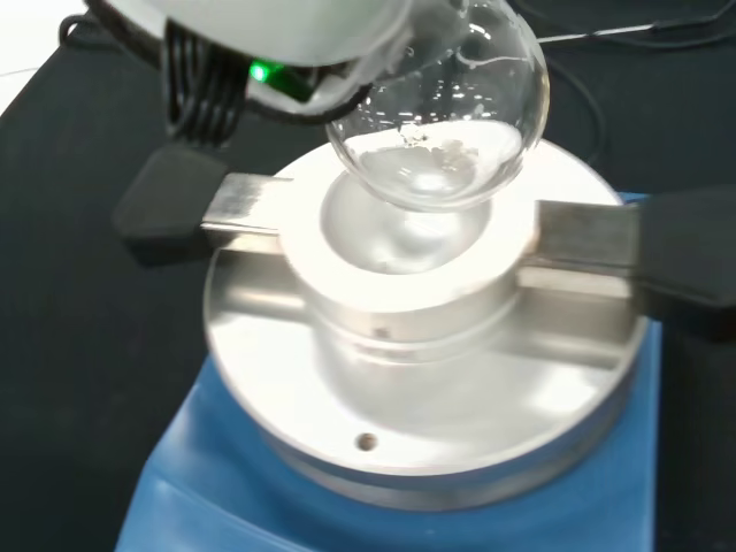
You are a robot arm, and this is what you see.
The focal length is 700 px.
<question>Quick one: depth of the flask at x=444, y=109? Answer in inches.</question>
<answer>Maybe 7 in.</answer>
<question>Report the point-to-point distance between the point at x=390, y=327 and the point at x=192, y=420. Answer in inches.</question>
<answer>Roughly 4 in in a straight line.</answer>
<question>Along the viewing direction, how far away is the point at x=565, y=178? Answer in inches.</question>
<answer>Roughly 10 in from the viewpoint.</answer>
<question>does the point at x=174, y=332 sit closer to the lens than the metal block at x=420, y=332 does
Reply YES or NO.</question>
<answer>NO</answer>
